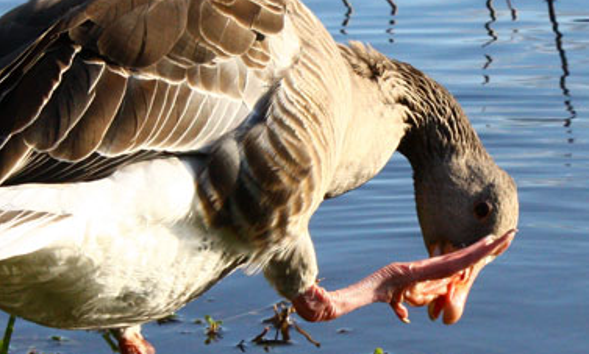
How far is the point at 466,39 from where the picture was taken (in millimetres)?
9598

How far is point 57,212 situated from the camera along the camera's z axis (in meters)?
3.95

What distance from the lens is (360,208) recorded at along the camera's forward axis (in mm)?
7380

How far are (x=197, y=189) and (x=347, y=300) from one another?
3.88 ft

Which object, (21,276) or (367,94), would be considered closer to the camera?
(21,276)

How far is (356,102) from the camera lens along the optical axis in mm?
5394

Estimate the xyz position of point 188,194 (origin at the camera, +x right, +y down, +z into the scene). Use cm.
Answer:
(-34, 5, 436)

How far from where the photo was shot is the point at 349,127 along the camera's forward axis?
5.33m

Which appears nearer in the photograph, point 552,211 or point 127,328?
point 127,328

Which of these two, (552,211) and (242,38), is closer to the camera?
(242,38)

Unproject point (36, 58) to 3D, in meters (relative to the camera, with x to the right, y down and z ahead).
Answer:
(-0.80, -0.37, 4.27)

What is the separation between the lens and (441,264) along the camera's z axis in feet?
17.7

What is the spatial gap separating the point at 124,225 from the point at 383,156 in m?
1.81

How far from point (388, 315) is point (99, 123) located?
8.22 feet

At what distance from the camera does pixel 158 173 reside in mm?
4277

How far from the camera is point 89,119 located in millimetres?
4125

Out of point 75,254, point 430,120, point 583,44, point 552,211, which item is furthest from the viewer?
point 583,44

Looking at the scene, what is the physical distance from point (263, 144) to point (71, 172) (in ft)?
2.38

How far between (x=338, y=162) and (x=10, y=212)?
5.62 ft

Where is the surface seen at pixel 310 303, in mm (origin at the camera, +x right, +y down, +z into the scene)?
(62, 499, 5364)

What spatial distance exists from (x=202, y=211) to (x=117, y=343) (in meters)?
1.03

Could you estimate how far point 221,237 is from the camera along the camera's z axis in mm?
4550

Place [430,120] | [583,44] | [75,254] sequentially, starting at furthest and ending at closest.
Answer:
[583,44] → [430,120] → [75,254]
